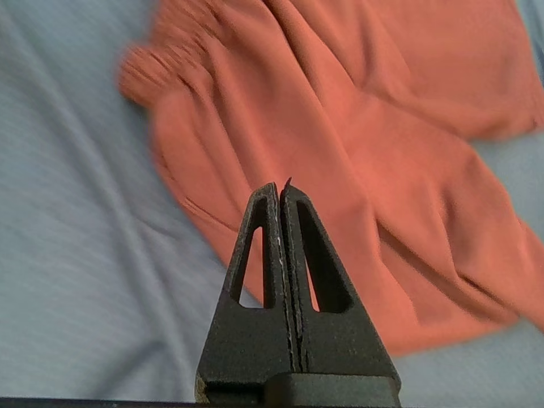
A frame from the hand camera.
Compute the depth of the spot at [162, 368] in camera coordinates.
238 mm
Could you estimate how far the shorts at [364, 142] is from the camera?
325 mm
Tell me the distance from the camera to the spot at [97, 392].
220 mm
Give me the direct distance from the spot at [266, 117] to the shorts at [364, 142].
95 mm
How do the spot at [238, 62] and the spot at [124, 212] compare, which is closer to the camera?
The spot at [124, 212]
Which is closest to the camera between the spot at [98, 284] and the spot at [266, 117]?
The spot at [98, 284]
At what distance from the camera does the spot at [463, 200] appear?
348 mm
